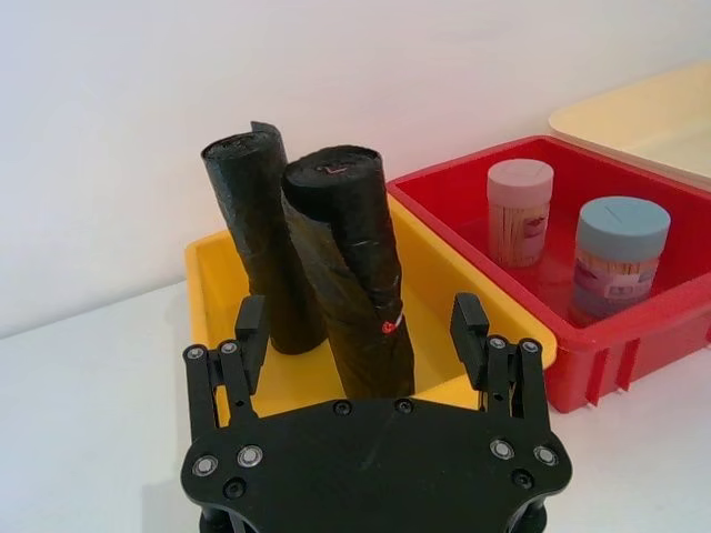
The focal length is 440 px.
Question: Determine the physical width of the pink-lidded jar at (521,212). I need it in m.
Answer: ~0.050 meters

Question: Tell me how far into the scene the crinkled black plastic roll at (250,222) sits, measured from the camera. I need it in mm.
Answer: ~277 millimeters

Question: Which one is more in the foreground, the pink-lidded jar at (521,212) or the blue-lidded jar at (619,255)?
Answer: The blue-lidded jar

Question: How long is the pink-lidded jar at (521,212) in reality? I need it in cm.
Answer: ~9.7 centimeters

